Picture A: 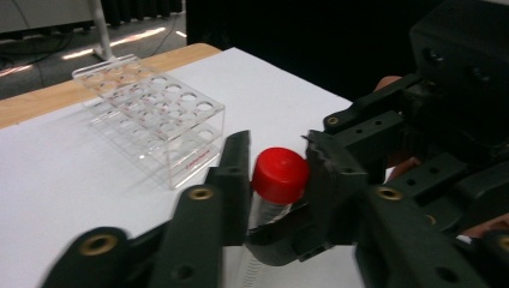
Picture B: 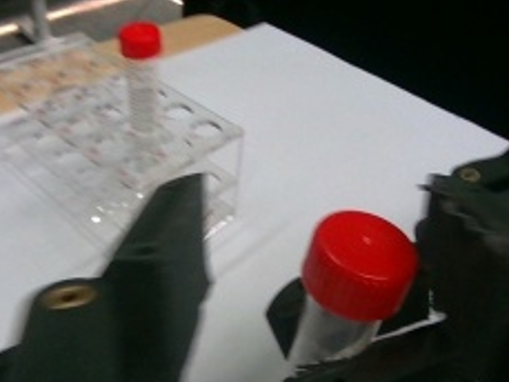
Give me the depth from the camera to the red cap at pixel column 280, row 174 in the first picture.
0.092 m
